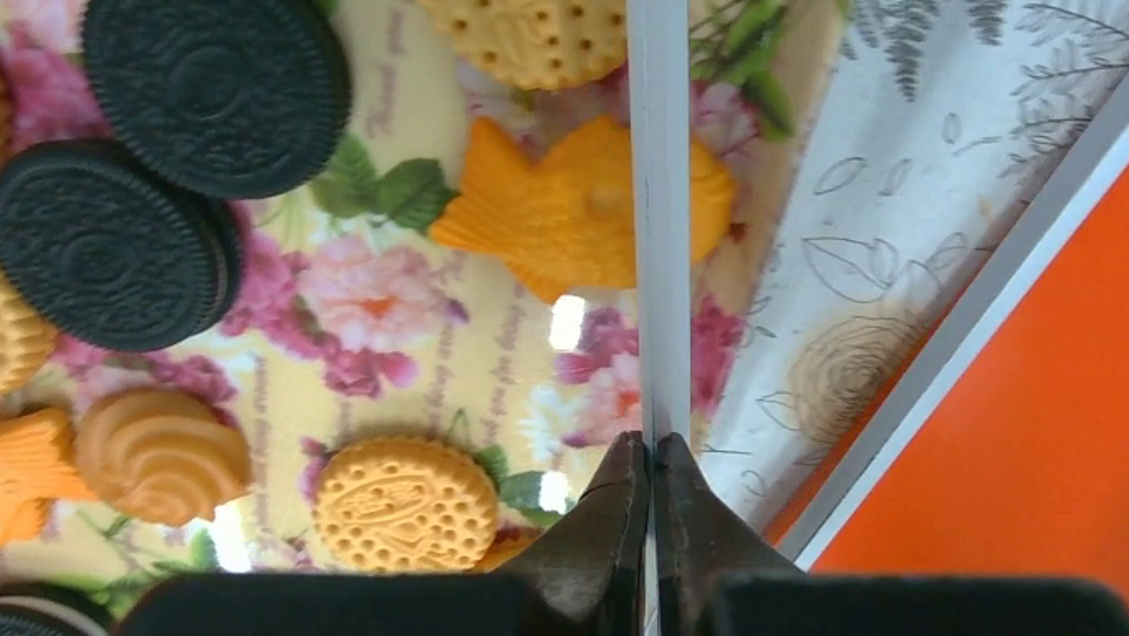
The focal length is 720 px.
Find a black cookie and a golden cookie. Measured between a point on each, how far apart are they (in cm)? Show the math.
Black cookie: pixel (214, 50), depth ≈ 13.0 cm
Golden cookie: pixel (404, 502), depth ≈ 18.7 cm
Difference in the image plane ≈ 9.5 cm
Depth difference = 18.7 - 13.0 = 5.7 cm
Straight-line distance = sqrt(difference in the image plane^2 + depth difference^2) = sqrt(9.5^2 + 5.7^2) = 11.1 cm
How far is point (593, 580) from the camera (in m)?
0.076
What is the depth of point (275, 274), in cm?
16.6
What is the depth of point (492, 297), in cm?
17.1
